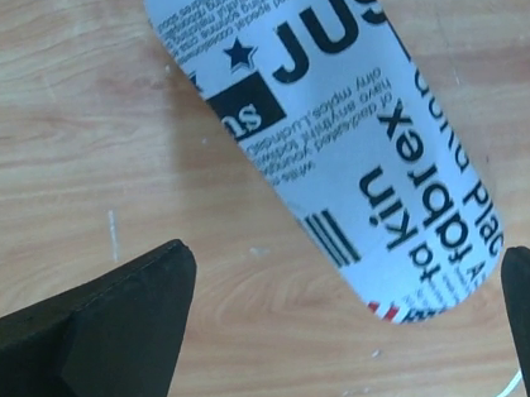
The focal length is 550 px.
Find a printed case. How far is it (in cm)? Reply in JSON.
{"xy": [326, 99], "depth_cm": 16.2}
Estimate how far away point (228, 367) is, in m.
0.240
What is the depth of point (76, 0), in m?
0.176
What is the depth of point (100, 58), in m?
0.184
